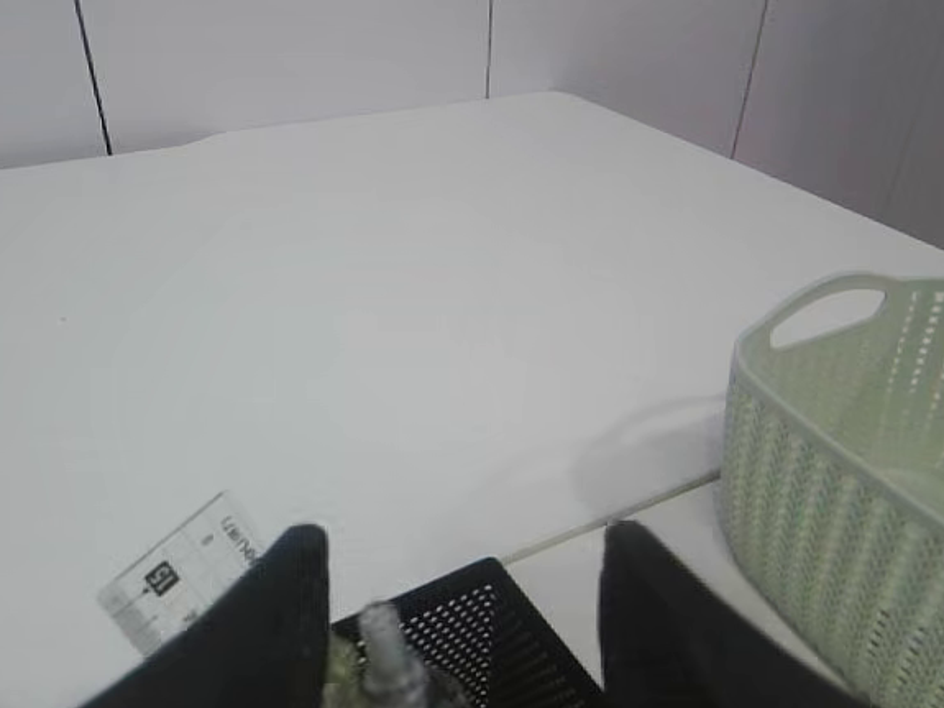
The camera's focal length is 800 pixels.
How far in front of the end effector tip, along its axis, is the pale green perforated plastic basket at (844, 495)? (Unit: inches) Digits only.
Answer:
4.6
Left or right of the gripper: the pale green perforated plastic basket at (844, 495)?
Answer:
right
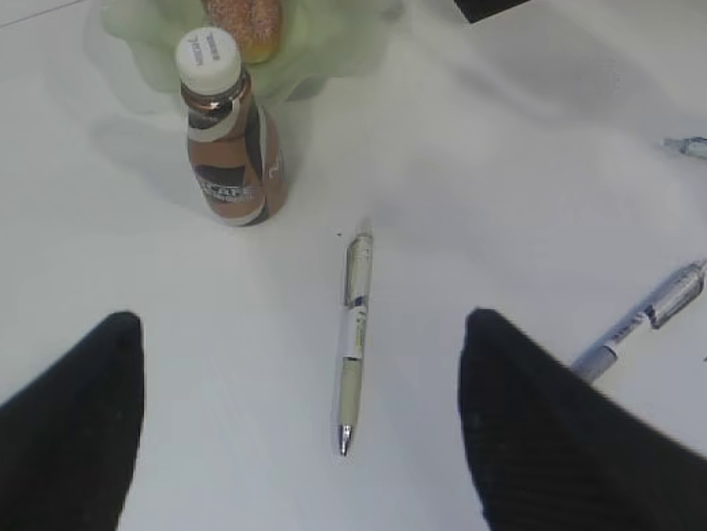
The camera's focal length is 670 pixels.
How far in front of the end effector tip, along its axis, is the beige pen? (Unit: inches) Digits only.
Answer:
9.9
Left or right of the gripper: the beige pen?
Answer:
right
